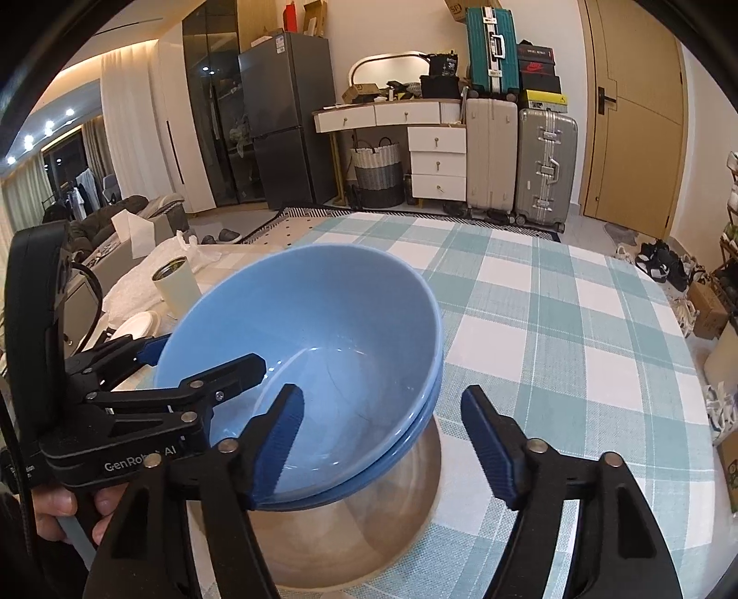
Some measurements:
In camera coordinates, point (539,254) has a depth of 45.0 centimetres.
Of the plate at (351,544) and the checked table at (554,350), the lower depth value goes to the plate.
From the checked table at (554,350) to point (411,229) it is 36.0 centimetres.
Depth-wise, point (333,310) exceeds point (419,338) by 5.6 centimetres.
